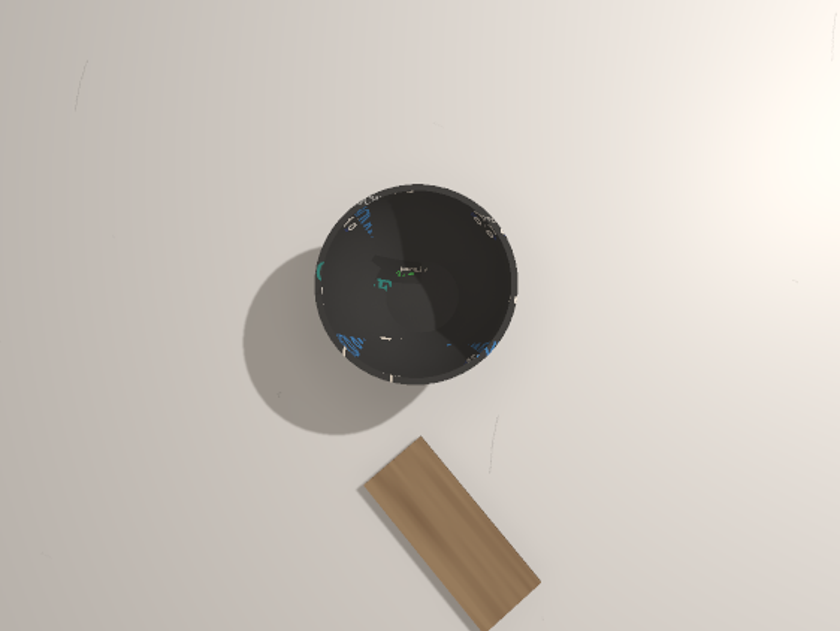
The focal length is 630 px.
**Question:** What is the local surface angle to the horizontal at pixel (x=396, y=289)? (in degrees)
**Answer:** 1

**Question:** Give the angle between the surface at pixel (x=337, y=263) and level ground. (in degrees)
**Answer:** 70

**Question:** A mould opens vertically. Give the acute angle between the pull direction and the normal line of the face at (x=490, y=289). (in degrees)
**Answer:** 58

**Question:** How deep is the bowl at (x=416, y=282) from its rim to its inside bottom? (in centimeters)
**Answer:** 3.7

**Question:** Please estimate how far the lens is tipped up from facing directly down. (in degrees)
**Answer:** 8

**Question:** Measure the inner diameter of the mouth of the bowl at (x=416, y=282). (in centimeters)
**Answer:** 7.5

